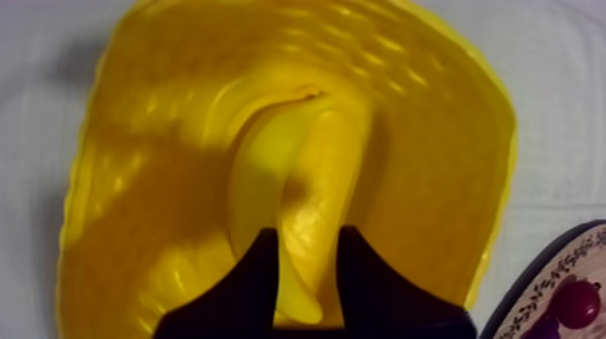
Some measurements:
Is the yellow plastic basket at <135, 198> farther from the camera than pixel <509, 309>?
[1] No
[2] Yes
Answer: 1
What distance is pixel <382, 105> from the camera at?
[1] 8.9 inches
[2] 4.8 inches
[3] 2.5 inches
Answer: 1
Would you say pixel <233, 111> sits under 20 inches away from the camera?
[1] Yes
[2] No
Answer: 1
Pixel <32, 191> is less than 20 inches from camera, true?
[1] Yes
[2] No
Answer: 1
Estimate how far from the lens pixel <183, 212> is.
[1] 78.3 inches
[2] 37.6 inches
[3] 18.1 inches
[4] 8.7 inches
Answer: 4
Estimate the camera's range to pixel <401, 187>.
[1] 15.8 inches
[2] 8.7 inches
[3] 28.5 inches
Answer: 2
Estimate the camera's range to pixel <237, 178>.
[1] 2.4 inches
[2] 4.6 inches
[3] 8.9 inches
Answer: 3
